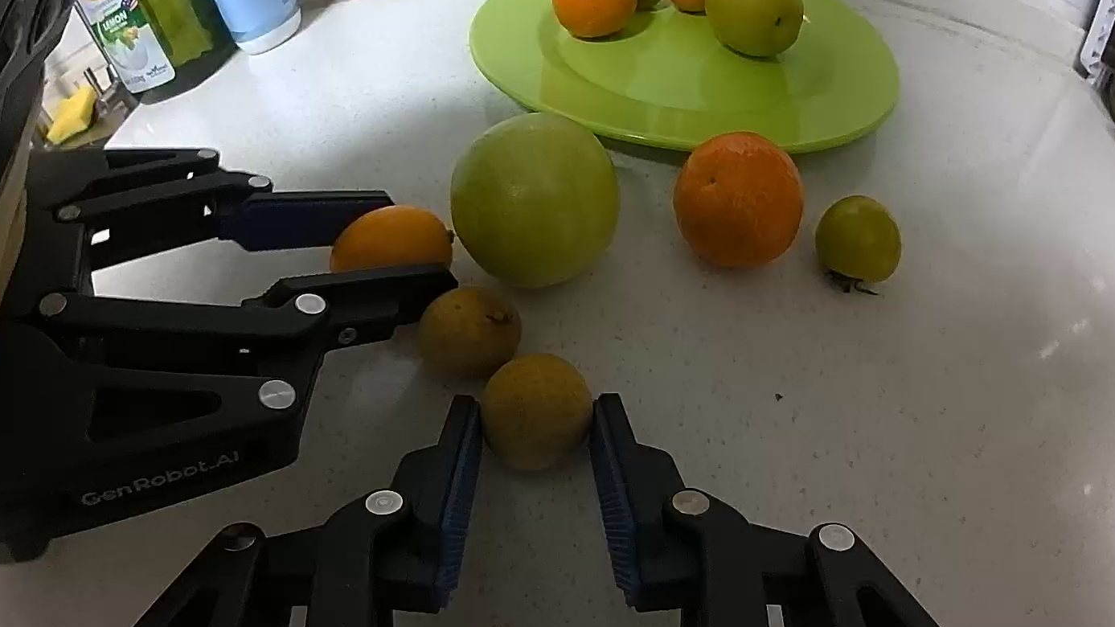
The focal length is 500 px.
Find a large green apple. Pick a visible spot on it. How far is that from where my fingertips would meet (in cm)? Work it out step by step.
Where the fingertips would meet: pixel (538, 412), depth ≈ 12.9 cm
Large green apple: pixel (534, 189), depth ≈ 12.7 cm
Forward = object depth - fingertip depth = 12.7 - 12.9 = -0.2 cm
Right of the fingertips ≈ -0.1 cm
Down from the fingertips ≈ -5.9 cm
Straight-line distance = sqrt(forward^2 + right^2 + down^2) = sqrt((-0.2)^2 + (-0.1)^2 + (-5.9)^2) = 5.9 cm
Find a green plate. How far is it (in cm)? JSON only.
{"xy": [659, 84], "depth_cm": 20.9}
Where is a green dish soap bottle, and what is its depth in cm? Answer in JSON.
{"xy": [146, 7], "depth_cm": 24.3}
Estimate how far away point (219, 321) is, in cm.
8.7
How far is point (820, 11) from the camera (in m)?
0.223
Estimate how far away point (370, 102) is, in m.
0.241
